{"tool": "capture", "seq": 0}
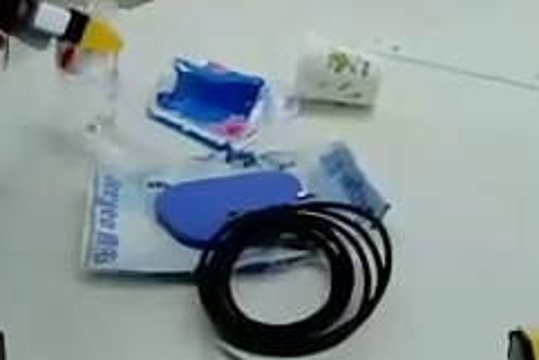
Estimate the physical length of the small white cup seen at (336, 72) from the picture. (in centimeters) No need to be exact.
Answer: 9 cm
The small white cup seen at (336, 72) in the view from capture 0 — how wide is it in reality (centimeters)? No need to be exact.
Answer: 6 cm
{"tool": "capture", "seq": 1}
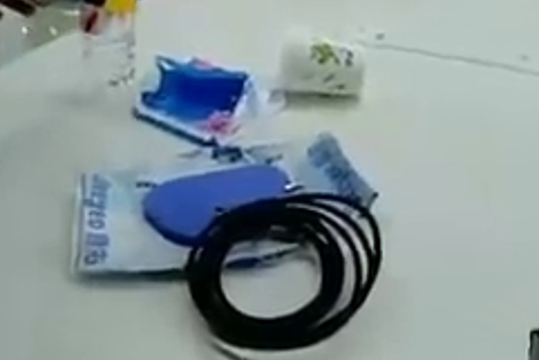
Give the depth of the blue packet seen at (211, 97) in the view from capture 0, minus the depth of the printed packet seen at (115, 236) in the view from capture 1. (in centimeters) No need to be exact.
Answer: 16 cm
